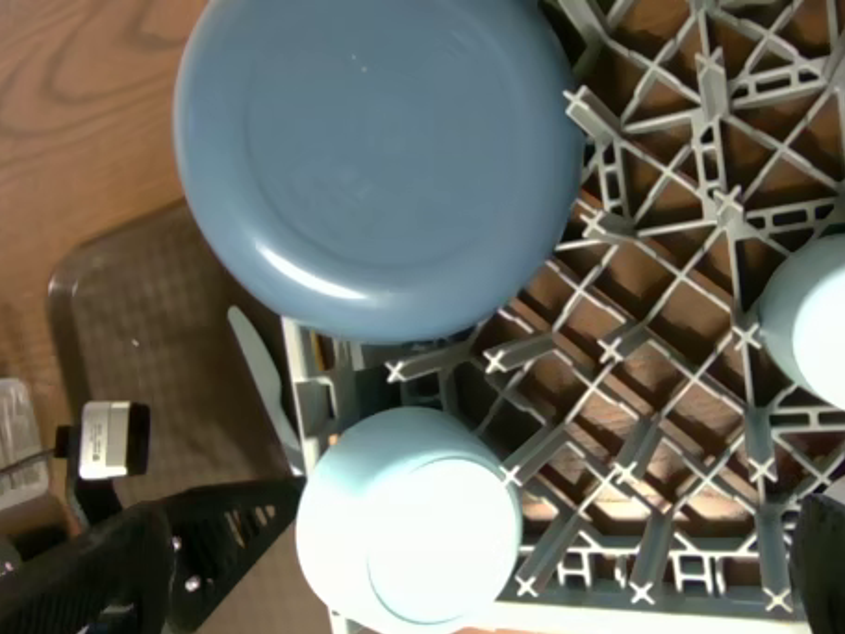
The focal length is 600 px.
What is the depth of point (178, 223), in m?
0.460
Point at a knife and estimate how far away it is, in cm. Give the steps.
Pixel: (264, 371)
Edge pixels: (236, 307), (301, 460)
Apparent size = √((301 − 236)² + (460 − 307)²) = 166 px
Real size ≈ 12.3 cm
Depth = focal length × real size / apparent size = 600 × 12.3 / 166 = 44.5 cm
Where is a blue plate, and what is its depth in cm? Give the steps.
Pixel: (378, 141)
Edge pixels: (180, 171), (579, 171)
Apparent size = 579 − 180 = 399 px
Real size ≈ 17.1 cm
Depth = focal length × real size / apparent size = 600 × 17.1 / 399 = 25.7 cm
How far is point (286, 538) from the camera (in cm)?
44.8
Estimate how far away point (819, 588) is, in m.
0.084
